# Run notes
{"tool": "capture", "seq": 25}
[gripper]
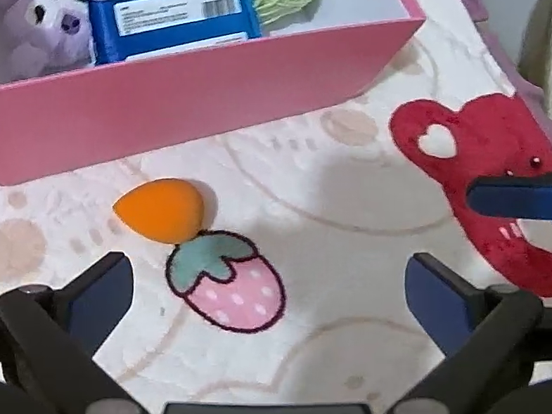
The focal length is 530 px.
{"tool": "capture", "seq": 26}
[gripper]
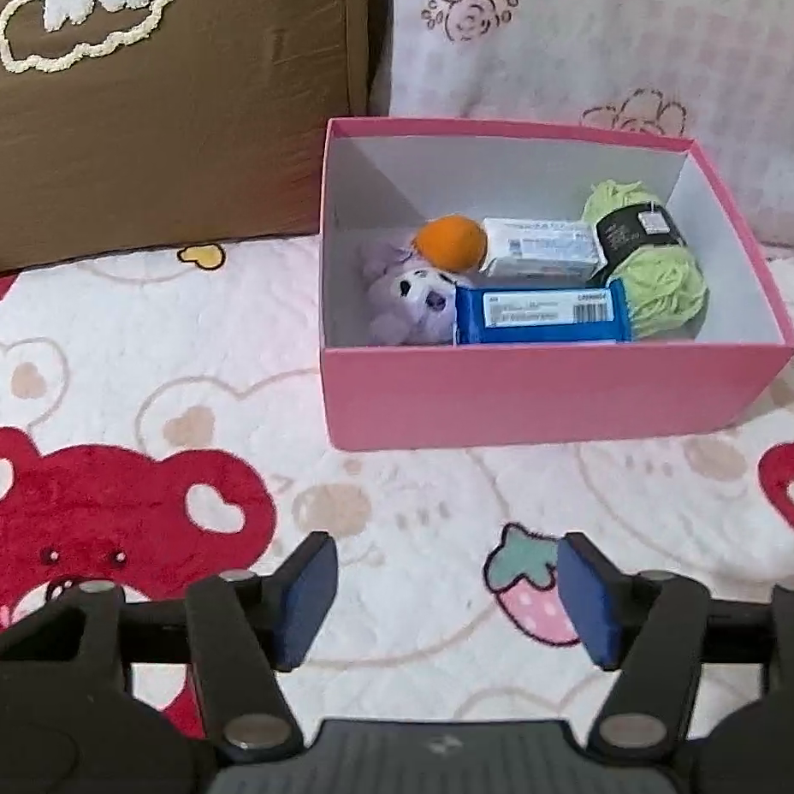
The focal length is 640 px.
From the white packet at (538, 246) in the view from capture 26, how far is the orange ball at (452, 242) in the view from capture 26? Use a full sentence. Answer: The distance from the white packet at (538, 246) in the view from capture 26 to the orange ball at (452, 242) in the view from capture 26 is 6.0 cm.
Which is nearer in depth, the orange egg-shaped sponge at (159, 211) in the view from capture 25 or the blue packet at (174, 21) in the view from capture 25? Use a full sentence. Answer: Comparing the orange egg-shaped sponge at (159, 211) in the view from capture 25 with the blue packet at (174, 21) in the view from capture 25, the nearer to the camera is the orange egg-shaped sponge.
